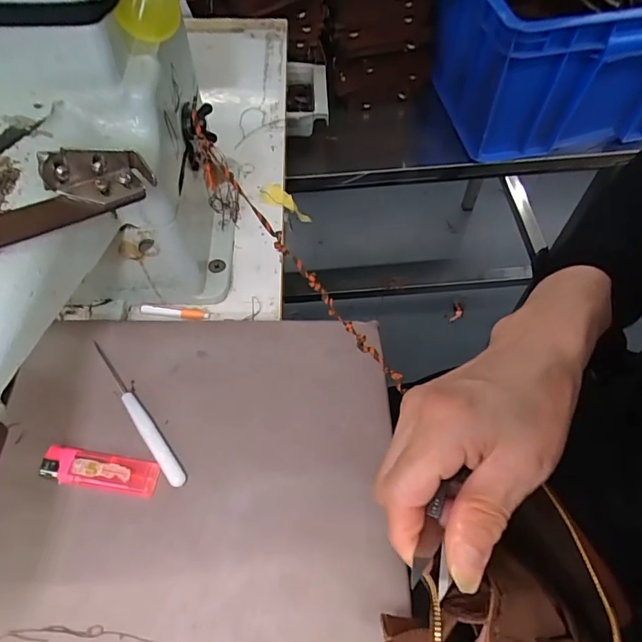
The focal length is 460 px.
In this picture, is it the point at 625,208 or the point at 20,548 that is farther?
the point at 625,208

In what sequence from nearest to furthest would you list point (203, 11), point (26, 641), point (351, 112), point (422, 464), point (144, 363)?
point (422, 464) → point (26, 641) → point (144, 363) → point (203, 11) → point (351, 112)

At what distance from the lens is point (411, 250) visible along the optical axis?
1706 millimetres

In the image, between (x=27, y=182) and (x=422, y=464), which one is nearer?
(x=422, y=464)

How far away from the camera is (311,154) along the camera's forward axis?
2.599ft

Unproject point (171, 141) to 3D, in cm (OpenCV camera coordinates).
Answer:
(-10.8, -13.0, 33.1)

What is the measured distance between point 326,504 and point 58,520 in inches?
7.05

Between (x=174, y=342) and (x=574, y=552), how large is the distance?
0.30 m

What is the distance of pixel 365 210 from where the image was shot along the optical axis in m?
1.47

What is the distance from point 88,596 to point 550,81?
732mm

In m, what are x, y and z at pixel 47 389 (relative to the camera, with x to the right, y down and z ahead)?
(-0.209, 0.052, 0.351)

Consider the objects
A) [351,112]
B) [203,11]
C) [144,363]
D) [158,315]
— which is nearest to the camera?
[144,363]

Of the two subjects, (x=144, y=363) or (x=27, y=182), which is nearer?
(x=27, y=182)

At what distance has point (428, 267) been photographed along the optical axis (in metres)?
1.50

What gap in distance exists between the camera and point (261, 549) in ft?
0.99

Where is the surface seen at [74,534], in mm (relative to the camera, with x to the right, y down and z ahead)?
(-162, 140, 302)

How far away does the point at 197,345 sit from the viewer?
0.37 metres

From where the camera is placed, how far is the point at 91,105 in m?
0.28

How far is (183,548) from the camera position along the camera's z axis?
0.30 meters

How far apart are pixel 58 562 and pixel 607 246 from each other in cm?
48.6

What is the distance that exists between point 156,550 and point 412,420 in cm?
19.4

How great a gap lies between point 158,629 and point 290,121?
0.62 m

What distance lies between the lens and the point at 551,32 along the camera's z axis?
587mm
